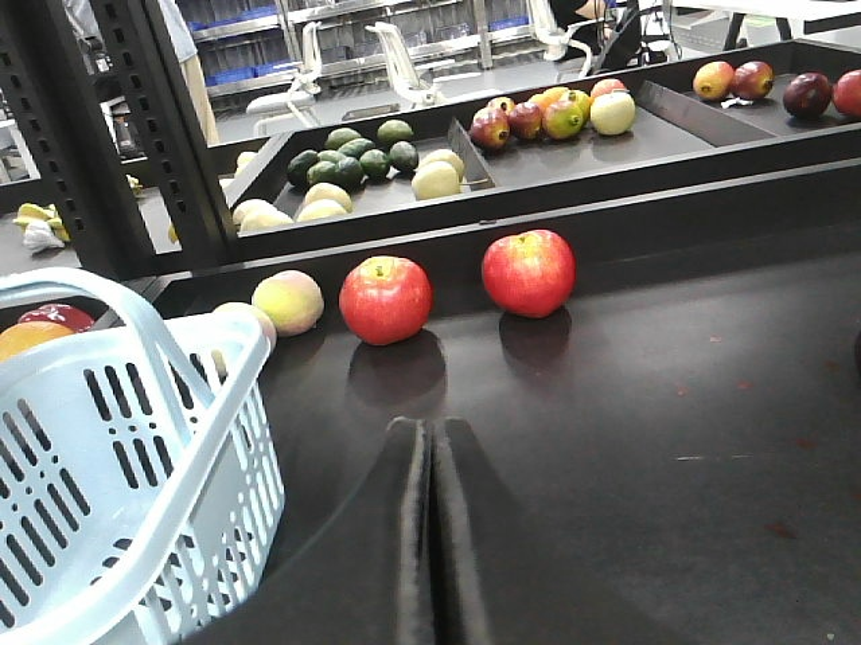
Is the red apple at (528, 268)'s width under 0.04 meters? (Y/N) N
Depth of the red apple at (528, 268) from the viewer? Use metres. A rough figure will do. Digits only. 0.67
